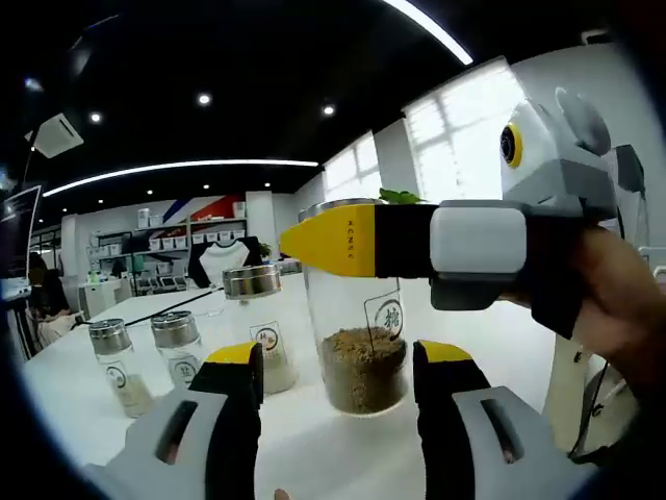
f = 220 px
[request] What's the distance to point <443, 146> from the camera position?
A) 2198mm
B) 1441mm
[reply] A) 2198mm
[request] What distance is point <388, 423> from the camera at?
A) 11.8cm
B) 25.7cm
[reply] A) 11.8cm
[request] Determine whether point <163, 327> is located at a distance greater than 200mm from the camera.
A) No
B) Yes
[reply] A) No
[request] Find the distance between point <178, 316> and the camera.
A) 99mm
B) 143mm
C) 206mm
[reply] B) 143mm
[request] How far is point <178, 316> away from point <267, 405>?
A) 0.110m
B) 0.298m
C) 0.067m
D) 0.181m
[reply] A) 0.110m
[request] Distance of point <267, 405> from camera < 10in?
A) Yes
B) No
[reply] A) Yes
